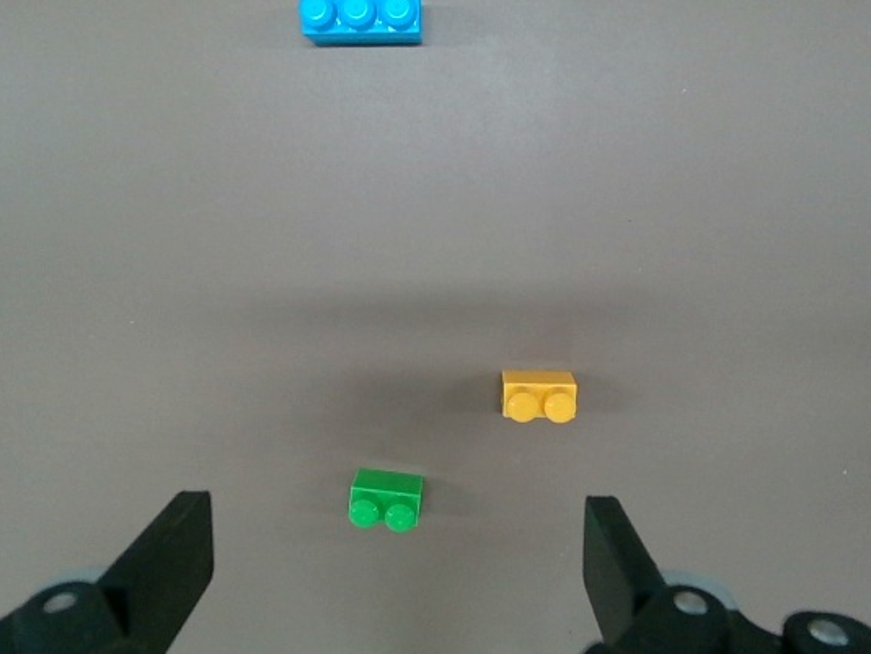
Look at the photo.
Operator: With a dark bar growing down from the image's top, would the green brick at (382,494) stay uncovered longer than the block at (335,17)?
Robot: Yes
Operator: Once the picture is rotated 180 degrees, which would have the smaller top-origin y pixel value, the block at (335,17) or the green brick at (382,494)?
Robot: The green brick
